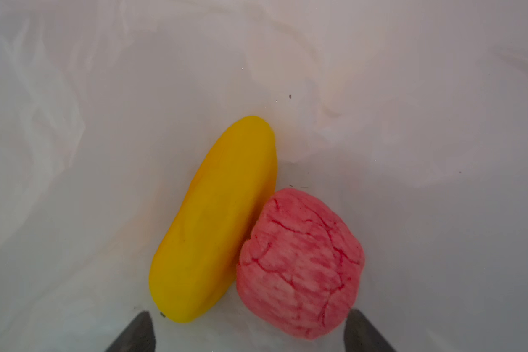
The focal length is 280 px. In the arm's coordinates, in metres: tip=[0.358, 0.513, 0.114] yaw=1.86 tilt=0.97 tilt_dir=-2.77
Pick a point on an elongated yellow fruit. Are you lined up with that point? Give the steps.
Elongated yellow fruit: pixel (192, 273)
Spot straight below the gripper: (263, 331)
Error right in the picture ≈ -0.035 m
Error up in the picture ≈ 0.026 m
Picture right, in the arm's axes = (cos(yaw), sin(yaw)) = (cos(1.86), sin(1.86)) = (-0.285, 0.958)
Picture up, in the arm's axes = (-sin(yaw), cos(yaw)) = (-0.958, -0.285)
Move = error right × picture right + error up × picture up = -0.035 × (-0.285, 0.958) + 0.026 × (-0.958, -0.285) = (-0.015, -0.041) m
Goal = tip + move = (0.358, 0.513) + (-0.015, -0.041) = (0.343, 0.472) m
Distance to move = √((-0.015)² + (-0.041)²) = 0.044 m
Lined up (within 0.02 m)? 0.044 ≥ 0.02, so no
